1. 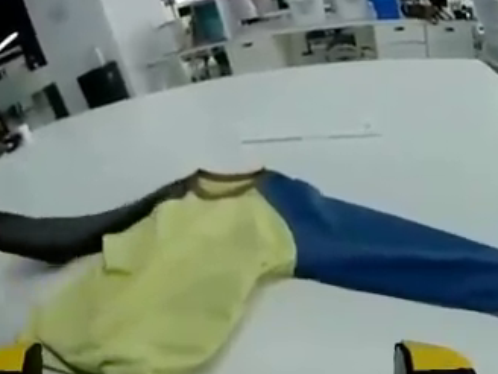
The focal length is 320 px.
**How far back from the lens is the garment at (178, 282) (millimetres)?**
358

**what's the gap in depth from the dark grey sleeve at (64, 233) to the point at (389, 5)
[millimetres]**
1528

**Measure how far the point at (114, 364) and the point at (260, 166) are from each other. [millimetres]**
407

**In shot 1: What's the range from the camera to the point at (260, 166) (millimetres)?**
574

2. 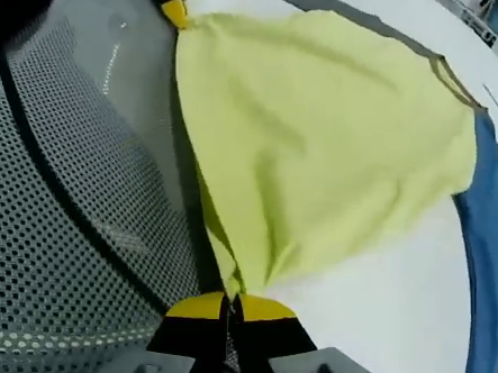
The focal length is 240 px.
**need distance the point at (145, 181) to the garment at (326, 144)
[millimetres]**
138

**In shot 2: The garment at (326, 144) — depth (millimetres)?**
184

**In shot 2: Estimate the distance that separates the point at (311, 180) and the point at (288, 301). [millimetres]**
85

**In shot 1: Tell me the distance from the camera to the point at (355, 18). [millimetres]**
2146

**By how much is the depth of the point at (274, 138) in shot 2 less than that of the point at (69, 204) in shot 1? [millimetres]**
453

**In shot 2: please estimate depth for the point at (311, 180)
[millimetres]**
168

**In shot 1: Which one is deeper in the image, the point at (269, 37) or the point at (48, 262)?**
point at (269, 37)

